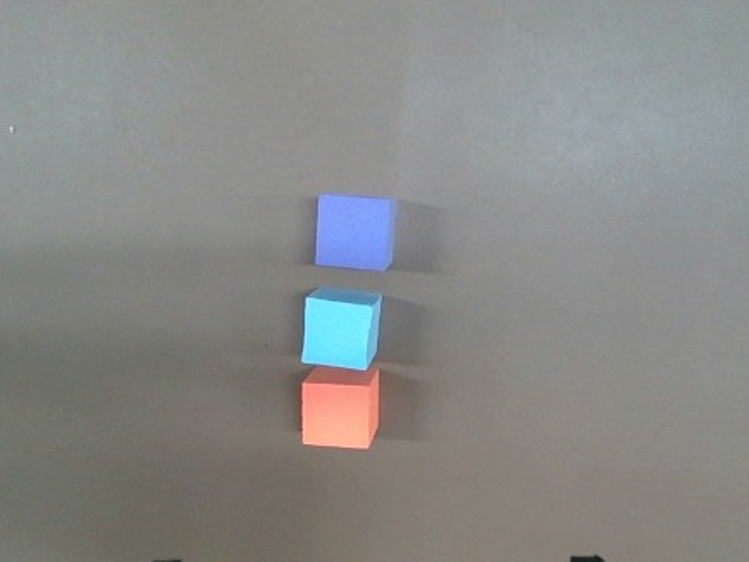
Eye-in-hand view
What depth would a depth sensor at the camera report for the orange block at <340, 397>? 58.8 cm
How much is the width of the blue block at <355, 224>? 6.4 cm
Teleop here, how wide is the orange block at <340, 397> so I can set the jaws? 6.9 cm
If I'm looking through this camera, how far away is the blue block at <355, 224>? 54.7 cm
